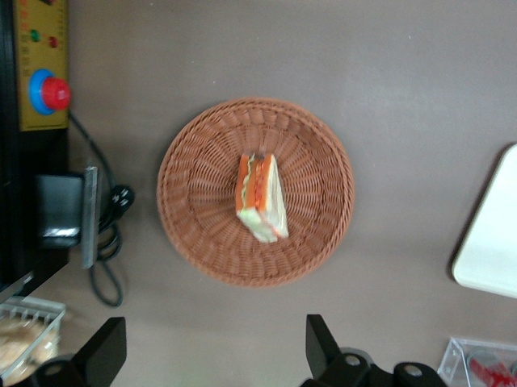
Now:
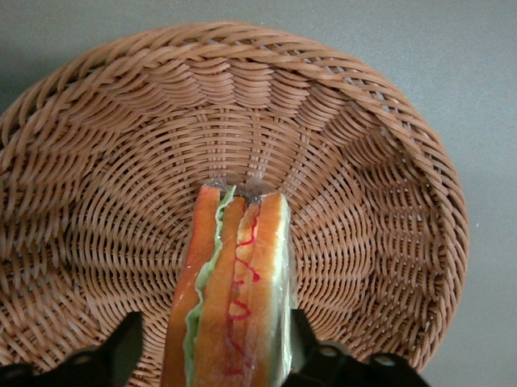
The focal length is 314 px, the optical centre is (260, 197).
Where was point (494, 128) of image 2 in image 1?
[368, 119]
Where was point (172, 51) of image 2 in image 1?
[228, 109]
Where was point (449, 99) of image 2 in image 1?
[343, 109]
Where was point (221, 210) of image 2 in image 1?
[249, 162]
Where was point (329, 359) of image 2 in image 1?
on the gripper
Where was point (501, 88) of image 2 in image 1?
[366, 101]
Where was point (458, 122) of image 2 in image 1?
[350, 118]
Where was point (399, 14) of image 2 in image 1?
[313, 79]
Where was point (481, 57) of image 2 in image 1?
[353, 90]
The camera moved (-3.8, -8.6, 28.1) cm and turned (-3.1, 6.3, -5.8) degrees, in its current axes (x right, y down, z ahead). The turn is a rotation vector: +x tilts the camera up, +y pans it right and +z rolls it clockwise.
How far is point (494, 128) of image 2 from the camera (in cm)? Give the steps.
Match in image 1: (368, 119)
Lens distortion: small
Corrected for the turn = (368, 119) rotated by (3.1, -6.3, 5.8) degrees = (340, 113)
Shift in x = 340 − 494 = -154 px
Pixels from centre = 340 − 260 = 80 px
Depth = (focal length × move right − pixels from centre × move ahead) / shift = (314 × (-3.8) − 80 × 28.1) / (-154) = (-1193.2 − 2248) / (-154) = -3441.2 / (-154) = 22.3 cm
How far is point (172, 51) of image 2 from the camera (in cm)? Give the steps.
Match in image 1: (228, 109)
Lens distortion: small
Corrected for the turn = (228, 109) rotated by (3.1, -6.3, 5.8) degrees = (202, 84)
Shift in y = 84 − 51 = 33 px
Pixels from centre = 84 − 197 = -113 px
Depth = (focal length × move down − pixels from centre × move ahead) / shift = (314 × (-8.6) − (-113) × 28.1) / 33 = (-2700.4 − (-3175.3)) / 33 = 474.9 / 33 = 14.4 cm
